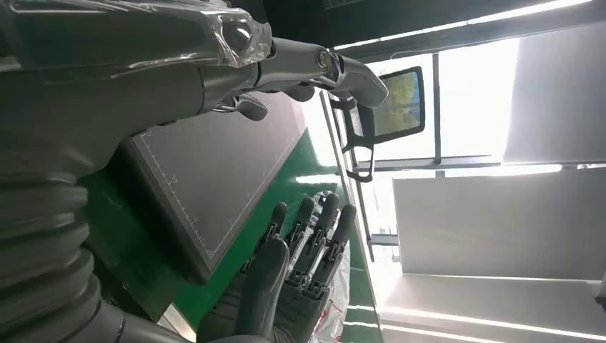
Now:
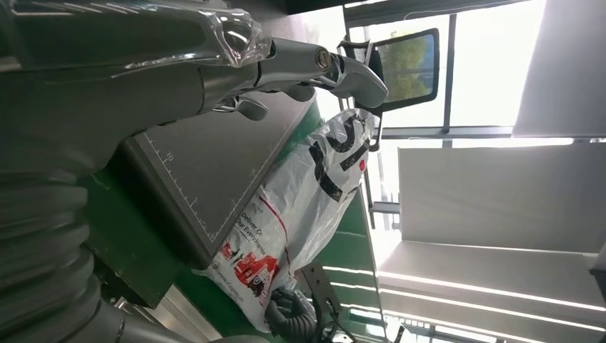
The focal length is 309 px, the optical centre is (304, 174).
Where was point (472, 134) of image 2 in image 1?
[464, 164]
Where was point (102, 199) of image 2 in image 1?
[113, 216]
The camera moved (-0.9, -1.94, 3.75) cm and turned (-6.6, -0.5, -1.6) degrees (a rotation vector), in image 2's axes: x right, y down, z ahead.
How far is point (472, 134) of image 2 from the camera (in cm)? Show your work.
Match in image 1: (464, 164)
Lens distortion: small
With the camera's turn undone = (464, 164) rotated by (6.6, 0.5, 1.6) degrees = (470, 133)
Disparity in x = 470 − 472 = -2 px, too small to triangulate
Estimated depth ≈ 326.4 cm
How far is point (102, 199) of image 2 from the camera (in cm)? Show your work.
Match in image 1: (113, 216)
Lens distortion: small
With the camera's turn undone = (113, 216) rotated by (6.6, 0.5, 1.6) degrees = (118, 175)
Disparity in y = 175 − 199 = -24 px
Pixels from centre = 175 − 174 = 1 px
Depth = (focal length × move down − pixels from centre × move ahead) ÷ disparity = (309 × (-1.94) − 1 × 3.75) ÷ (-24) = (-599.46 − 3.75) ÷ (-24) = -603.21 ÷ (-24) = 25.1 cm
